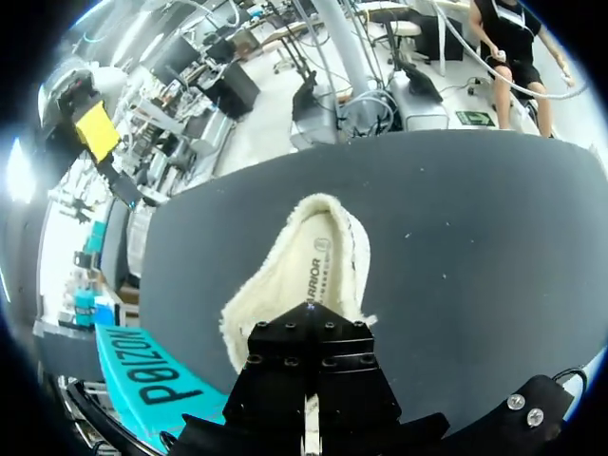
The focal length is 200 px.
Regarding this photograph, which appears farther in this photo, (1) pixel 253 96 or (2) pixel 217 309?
(1) pixel 253 96

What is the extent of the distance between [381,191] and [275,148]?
1.36 meters

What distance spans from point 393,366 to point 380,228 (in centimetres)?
14.1

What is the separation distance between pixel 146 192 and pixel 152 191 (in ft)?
0.16

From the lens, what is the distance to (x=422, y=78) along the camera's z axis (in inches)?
22.32

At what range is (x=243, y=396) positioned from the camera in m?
0.05

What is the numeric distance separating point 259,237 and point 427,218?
0.662 feet

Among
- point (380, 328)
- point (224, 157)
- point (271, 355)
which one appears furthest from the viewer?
point (224, 157)

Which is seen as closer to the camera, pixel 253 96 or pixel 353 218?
pixel 353 218

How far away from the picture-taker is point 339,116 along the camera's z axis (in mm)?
802

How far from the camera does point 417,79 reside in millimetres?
608

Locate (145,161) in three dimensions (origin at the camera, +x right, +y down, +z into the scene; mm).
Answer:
(-2490, -1091, 2143)

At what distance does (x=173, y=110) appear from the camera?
105.65 inches

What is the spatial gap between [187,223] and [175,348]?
0.846 feet

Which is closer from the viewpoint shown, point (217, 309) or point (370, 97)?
point (217, 309)

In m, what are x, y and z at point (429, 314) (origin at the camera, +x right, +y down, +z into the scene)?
(0.112, 0.075, 0.152)

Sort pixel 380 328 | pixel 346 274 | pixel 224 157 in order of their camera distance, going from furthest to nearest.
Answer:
pixel 224 157, pixel 380 328, pixel 346 274

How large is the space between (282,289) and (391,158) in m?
0.18

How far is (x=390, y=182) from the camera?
20.2 centimetres

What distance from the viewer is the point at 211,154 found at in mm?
1632

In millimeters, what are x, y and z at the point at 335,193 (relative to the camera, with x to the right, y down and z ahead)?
(30, -47, 228)

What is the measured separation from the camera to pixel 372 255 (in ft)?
0.63

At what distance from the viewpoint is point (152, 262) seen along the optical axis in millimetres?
398
